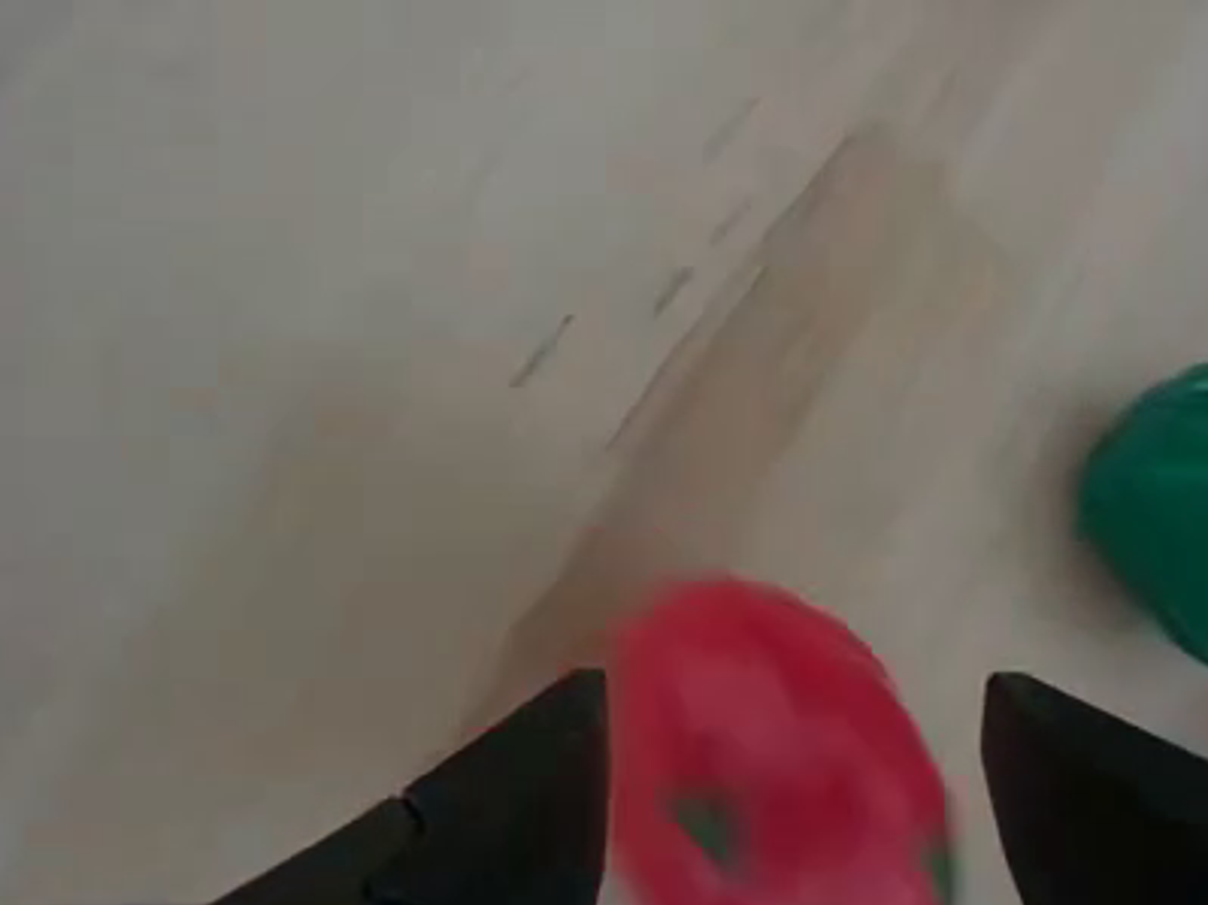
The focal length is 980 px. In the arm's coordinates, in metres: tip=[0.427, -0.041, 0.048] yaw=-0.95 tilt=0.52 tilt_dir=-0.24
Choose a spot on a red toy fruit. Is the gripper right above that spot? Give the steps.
Red toy fruit: at (776, 824)
Where the gripper would land: (754, 708)
Offset right in the image ≈ 0.001 m
Offset up in the image ≈ -0.014 m
Image right, in the arm's axes = (cos(yaw), sin(yaw)) = (cos(-0.95), sin(-0.95)) = (0.582, -0.813)
Image up, in the arm's axes = (-sin(yaw), cos(yaw)) = (0.813, 0.582)
Move = offset right × image right + offset up × image up = 0.001 × (0.582, -0.813) + (-0.014) × (0.813, 0.582) = (-0.011, -0.009) m
Target = tip + move = (0.427, -0.041) + (-0.011, -0.009) = (0.416, -0.050) m
Distance to move = √((-0.011)² + (-0.009)²) = 0.014 m
Lined up (within 0.02 m)? 0.014 < 0.02, so yes
